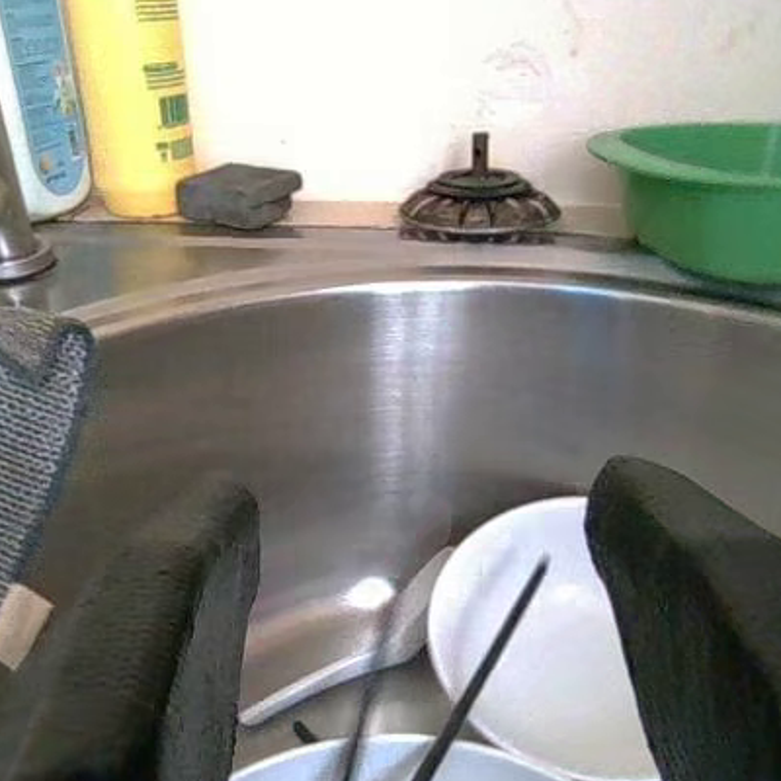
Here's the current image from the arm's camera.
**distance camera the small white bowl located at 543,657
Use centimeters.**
32.2 cm

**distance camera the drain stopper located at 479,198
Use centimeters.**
36.6 cm

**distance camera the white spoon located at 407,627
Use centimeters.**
37.5 cm

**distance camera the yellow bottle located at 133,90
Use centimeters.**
35.9 cm

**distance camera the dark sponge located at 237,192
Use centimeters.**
37.9 cm

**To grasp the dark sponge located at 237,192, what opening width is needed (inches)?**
2.2 in

